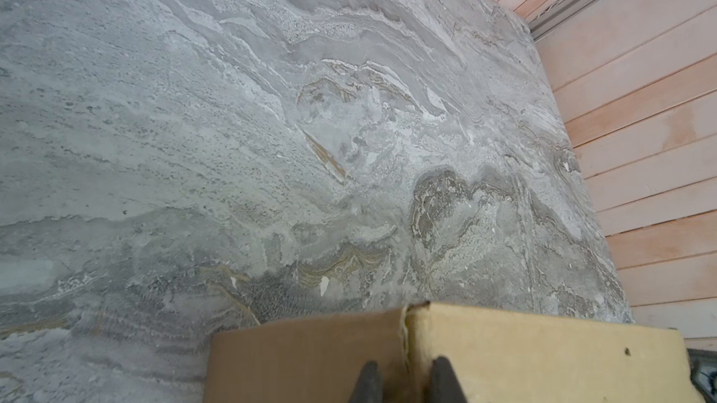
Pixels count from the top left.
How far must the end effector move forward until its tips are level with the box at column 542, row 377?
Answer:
To be level with the box at column 542, row 377, the gripper must still advance 2.4 cm.
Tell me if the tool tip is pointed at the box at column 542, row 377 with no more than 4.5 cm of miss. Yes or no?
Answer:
No
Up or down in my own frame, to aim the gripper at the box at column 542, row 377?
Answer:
For pointing at the box at column 542, row 377, the required vertical shift in the end effector's frame is down.
